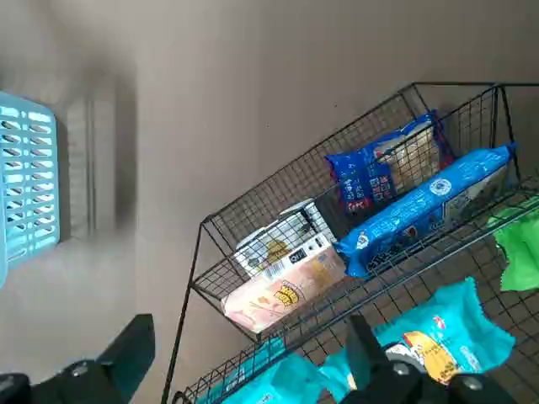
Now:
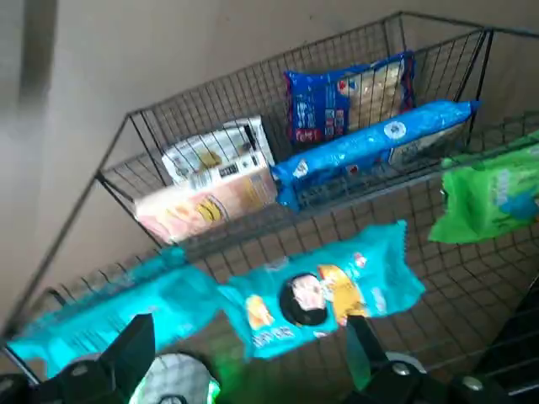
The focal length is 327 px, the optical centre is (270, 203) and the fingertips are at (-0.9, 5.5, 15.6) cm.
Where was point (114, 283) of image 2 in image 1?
[229, 379]
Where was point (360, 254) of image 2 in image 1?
[439, 316]
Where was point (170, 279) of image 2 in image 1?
[277, 367]
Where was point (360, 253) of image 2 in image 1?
[439, 316]
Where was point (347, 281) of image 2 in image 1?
[433, 344]
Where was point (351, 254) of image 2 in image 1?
[430, 318]
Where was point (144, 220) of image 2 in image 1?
[232, 315]
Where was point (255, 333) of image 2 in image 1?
out of view
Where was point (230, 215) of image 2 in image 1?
[306, 296]
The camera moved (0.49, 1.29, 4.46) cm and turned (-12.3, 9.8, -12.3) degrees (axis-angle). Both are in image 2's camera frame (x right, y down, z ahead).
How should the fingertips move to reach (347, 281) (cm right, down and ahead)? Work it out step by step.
Same point in image 1: (433, 344)
Lens distortion: small
Without the rotation = (433, 344) rotated by (12.3, -9.8, 12.3) degrees = (338, 283)
Shift in x = 338 - 347 = -9 px, too small to triangulate
Estimated depth ≈ 18.8 cm
Right of the camera = (x - centre x) × depth / focal length = (347 - 270) × 18.8 / 327 = 4.4 cm
Down from the camera = (y - centre y) × depth / focal length = (281 - 203) × 18.8 / 327 = 4.5 cm
Offset = (right, down, depth) - fingertips = (4.4, 4.5, 18.8) - (-0.9, 5.5, 15.6) = (5.3, -1.0, 3.2) cm
Between the fingers? no
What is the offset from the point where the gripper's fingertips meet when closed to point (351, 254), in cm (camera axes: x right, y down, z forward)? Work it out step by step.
Same point in image 1: (430, 318)
Lens distortion: small
Without the rotation = (430, 318) rotated by (12.3, -9.8, 12.3) degrees = (342, 262)
Shift in x = 342 - 351 = -9 px, too small to triangulate
Estimated depth ≈ 19.0 cm
Right of the camera = (x - centre x) × depth / focal length = (351 - 270) × 19.0 / 327 = 4.7 cm
Down from the camera = (y - centre y) × depth / focal length = (254 - 203) × 19.0 / 327 = 3.0 cm
Offset = (right, down, depth) - fingertips = (4.7, 3.0, 19.0) - (-0.9, 5.5, 15.6) = (5.6, -2.5, 3.4) cm
Between the fingers? no
